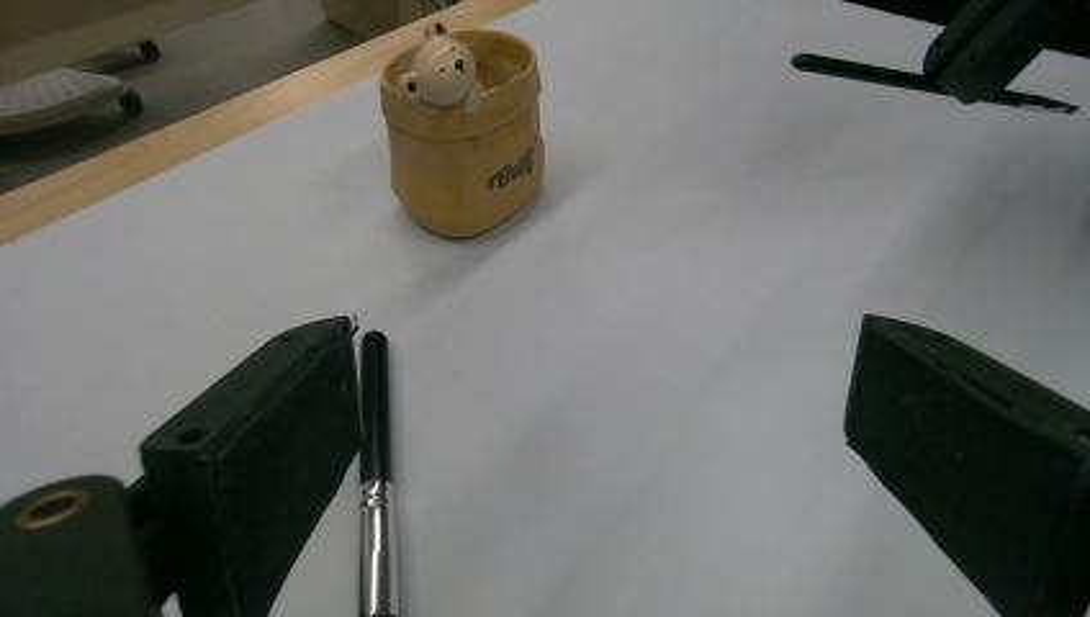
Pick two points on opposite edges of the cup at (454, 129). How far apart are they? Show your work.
Actual size ≈ 7.4 cm
Edge pixels: (390, 132), (539, 126)
Apparent size = √((539 - 390)² + (132 - 126)²) = 149 px
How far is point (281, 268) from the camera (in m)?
0.290
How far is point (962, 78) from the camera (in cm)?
20.4
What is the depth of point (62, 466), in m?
0.220
